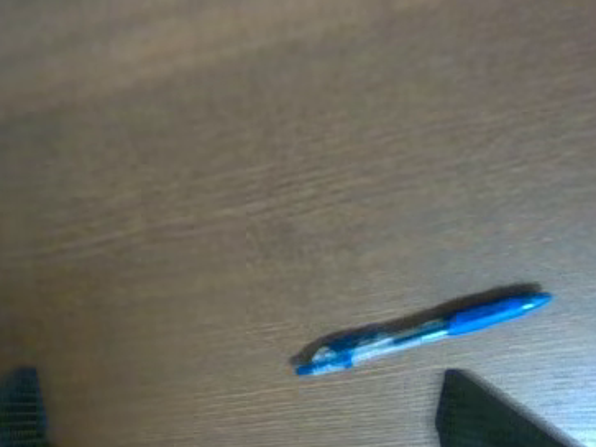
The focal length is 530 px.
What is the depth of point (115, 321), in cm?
33.8
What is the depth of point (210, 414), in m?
0.32
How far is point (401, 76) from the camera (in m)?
0.31
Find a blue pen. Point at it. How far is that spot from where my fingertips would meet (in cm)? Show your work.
Where the fingertips would meet: pixel (240, 391), depth ≈ 9.5 cm
Blue pen: pixel (357, 347), depth ≈ 30.5 cm
Forward = object depth - fingertip depth = 30.5 - 9.5 = 21.0 cm
Right of the fingertips ≈ 6.6 cm
Down from the fingertips ≈ 5.2 cm
Total distance = √(forward² + right² + down²) = √(21.0² + 6.6² + 5.2²) = 22.6 cm
